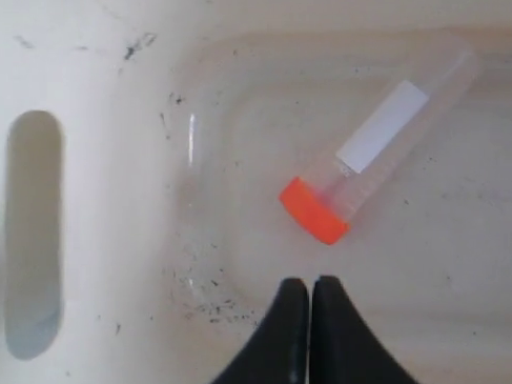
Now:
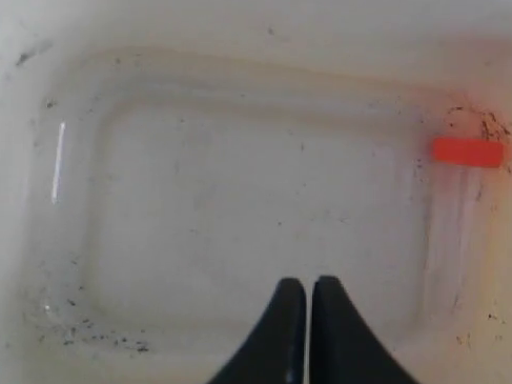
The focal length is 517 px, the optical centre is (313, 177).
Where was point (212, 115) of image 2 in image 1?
[328, 93]
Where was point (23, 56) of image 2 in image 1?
[130, 50]
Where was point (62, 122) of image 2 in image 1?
[191, 115]
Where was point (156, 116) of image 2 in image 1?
[274, 101]
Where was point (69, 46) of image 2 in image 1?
[179, 40]
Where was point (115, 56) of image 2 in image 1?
[231, 47]
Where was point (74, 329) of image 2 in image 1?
[218, 308]
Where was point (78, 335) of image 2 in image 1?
[222, 314]
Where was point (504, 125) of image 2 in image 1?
out of view
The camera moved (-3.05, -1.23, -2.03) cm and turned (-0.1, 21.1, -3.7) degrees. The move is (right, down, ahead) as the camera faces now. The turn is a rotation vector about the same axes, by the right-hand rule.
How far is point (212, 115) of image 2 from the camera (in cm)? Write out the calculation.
Match in image 1: (328, 93)
Lens distortion: small
Without the rotation = (328, 93) rotated by (0.1, -21.1, 3.7) degrees = (137, 82)
Disparity in x = 137 − 212 = -75 px
Pixels from centre = 137 − 313 = -176 px
Depth = (focal length × move right − pixels from centre × move ahead) ÷ disparity = (517 × (-3.05) − (-176) × (-2.03)) ÷ (-75) = (-1576.85 − 357.28) ÷ (-75) = -1934.13 ÷ (-75) = 25.8 cm
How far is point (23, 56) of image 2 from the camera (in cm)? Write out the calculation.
Match in image 1: (130, 50)
Lens distortion: small
Without the rotation = (130, 50) rotated by (0.1, -21.1, 3.7) degrees = (-118, -3)
Disparity in x = -118 − 23 = -141 px
Pixels from centre = -118 − 313 = -431 px
Depth = (focal length × move right − pixels from centre × move ahead) ÷ disparity = (517 × (-3.05) − (-431) × (-2.03)) ÷ (-141) = (-1576.85 − 874.93) ÷ (-141) = -2451.78 ÷ (-141) = 17.4 cm
